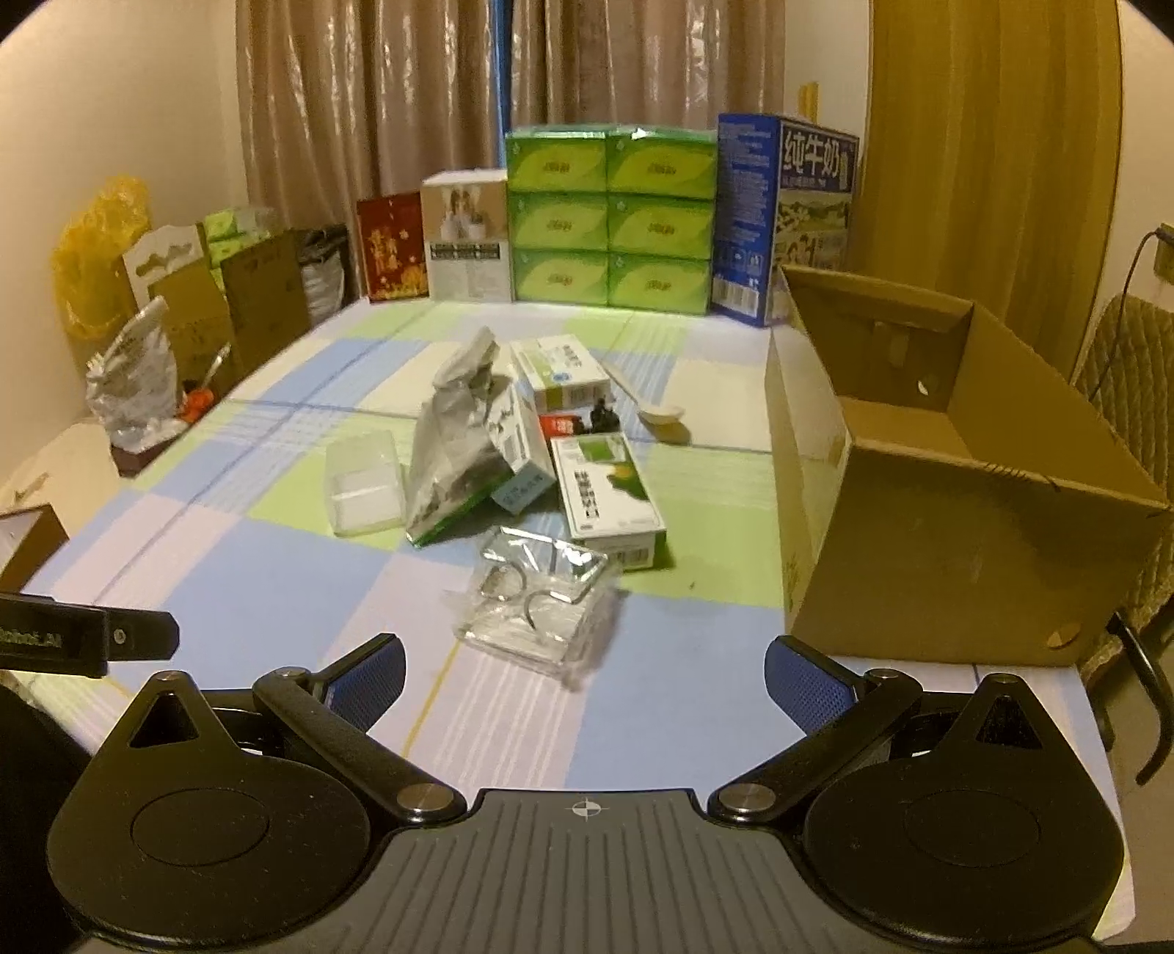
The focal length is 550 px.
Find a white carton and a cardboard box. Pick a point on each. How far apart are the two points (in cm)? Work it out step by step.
White carton: pixel (609, 508), depth ≈ 33.0 cm
Cardboard box: pixel (963, 511), depth ≈ 20.0 cm
Difference across the image ≈ 15.1 cm
Depth difference = 33.0 - 20.0 = 13.0 cm
Straight-line distance = sqrt(difference across the image^2 + depth difference^2) = sqrt(15.1^2 + 13.0^2) = 19.9 cm
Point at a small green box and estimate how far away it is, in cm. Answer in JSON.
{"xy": [544, 220], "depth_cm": 64.5}
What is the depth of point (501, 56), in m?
1.172
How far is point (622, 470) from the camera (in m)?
0.362
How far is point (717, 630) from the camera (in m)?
0.292
